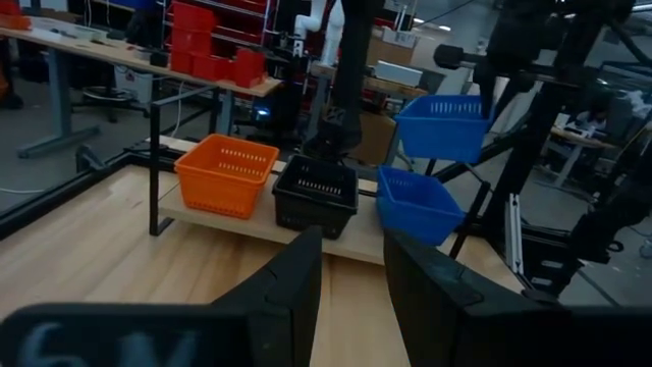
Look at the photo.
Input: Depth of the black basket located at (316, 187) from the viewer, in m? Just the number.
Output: 0.558
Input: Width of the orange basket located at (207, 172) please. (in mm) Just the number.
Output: 113
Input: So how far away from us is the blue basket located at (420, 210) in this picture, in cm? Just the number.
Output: 46.2
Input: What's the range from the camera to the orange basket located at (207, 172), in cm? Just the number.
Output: 41.0
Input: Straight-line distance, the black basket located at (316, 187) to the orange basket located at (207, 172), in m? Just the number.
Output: 0.198
